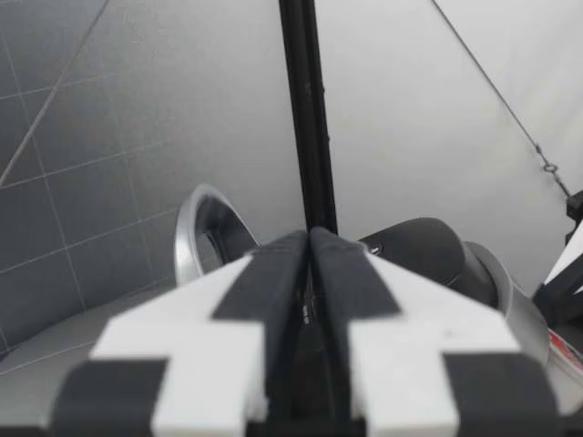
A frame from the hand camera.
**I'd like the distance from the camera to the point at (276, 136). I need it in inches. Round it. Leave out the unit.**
17

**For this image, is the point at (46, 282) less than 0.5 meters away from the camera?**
Yep

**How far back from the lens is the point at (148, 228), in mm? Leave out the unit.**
383

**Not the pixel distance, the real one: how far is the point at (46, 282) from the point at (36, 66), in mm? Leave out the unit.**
127

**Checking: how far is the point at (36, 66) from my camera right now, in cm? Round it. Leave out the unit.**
32

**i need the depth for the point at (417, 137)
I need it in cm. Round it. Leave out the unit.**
52

